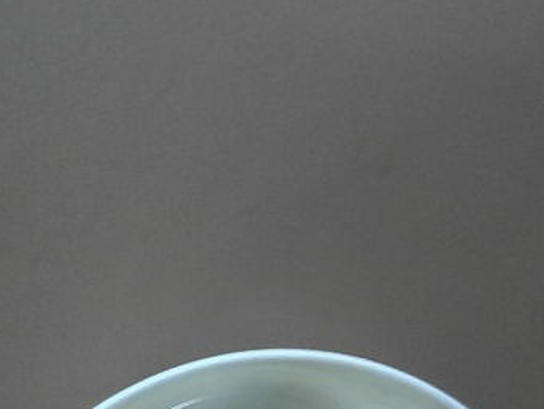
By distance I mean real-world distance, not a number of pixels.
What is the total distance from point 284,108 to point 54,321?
73 mm

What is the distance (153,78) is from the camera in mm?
172

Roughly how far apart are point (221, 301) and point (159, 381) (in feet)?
0.08

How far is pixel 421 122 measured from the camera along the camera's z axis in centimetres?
18.1

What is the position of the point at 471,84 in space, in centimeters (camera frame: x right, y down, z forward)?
(4.9, -3.0, 18.4)

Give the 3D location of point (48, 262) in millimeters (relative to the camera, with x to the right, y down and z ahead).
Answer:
(-51, 13, 167)

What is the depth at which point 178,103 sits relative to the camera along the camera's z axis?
0.566 feet

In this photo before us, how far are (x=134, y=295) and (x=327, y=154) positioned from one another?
2.23 inches

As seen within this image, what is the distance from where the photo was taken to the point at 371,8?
0.18 metres

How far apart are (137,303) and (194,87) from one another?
52mm

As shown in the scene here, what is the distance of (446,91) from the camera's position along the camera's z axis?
0.599 ft

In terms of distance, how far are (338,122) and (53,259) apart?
74mm

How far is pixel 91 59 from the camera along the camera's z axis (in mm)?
170

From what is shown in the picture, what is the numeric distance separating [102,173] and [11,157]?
0.02 meters

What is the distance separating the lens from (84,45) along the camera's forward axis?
0.557 feet

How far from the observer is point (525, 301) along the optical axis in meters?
0.18

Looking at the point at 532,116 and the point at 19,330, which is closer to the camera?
the point at 19,330

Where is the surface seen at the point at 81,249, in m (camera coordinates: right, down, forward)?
(-0.044, 0.010, 0.168)

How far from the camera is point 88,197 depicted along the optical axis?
6.65 inches
